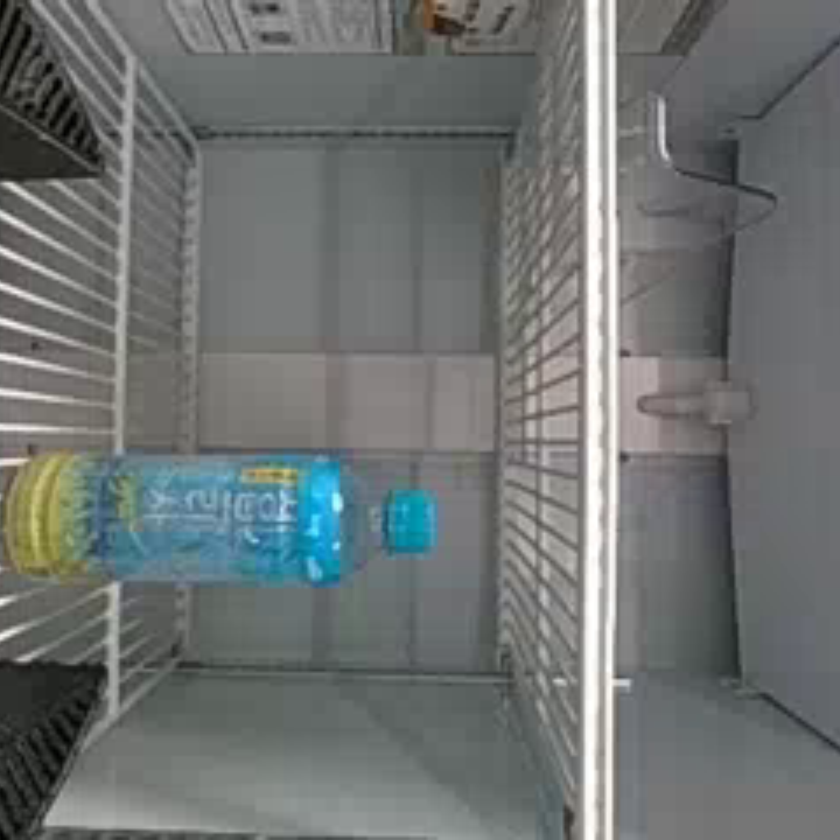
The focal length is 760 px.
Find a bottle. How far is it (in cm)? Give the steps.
Pixel: (260, 519)
Opposite edges: (5, 521), (435, 521)
Size in the image = 435 - 5 = 430 px
True size ≈ 20.8 cm
Distance = focal length · true size / size in the image = 760 · 20.8 / 430 = 36.8 cm
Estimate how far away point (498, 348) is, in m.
0.682
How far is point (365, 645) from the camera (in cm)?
69.5
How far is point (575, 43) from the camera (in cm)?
42.3
